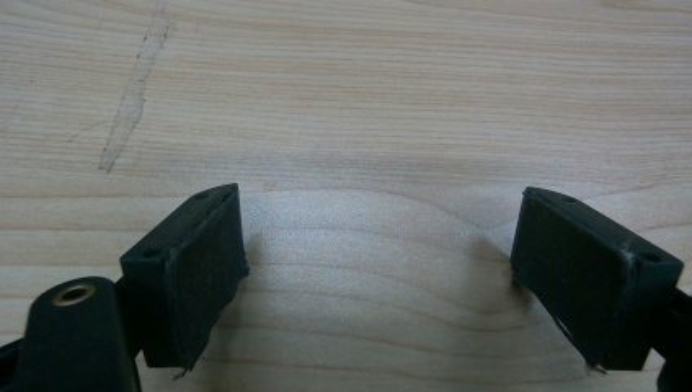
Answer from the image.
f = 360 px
Can you tell how far the spot at (394, 324) is from the camera? A rough figure will do. Answer: 9 cm.
Can you tell how far the spot at (555, 337) is from the camera? A rough figure will do. Answer: 9 cm.
Can you tell how far the spot at (425, 138) is from the camera? A rough figure will do. Answer: 12 cm.
Can you tell how far the spot at (237, 165) is from the camera? A rough figure will do. Answer: 12 cm.
Can you tell how far the spot at (501, 291) is from the camera? A rough figure will do. Answer: 10 cm.
Can you tell how far the spot at (59, 118) is from the camera? A rough figure will do. Answer: 13 cm.
Depth of the spot at (470, 20) from the viewer? A rough figure will do. Answer: 15 cm.
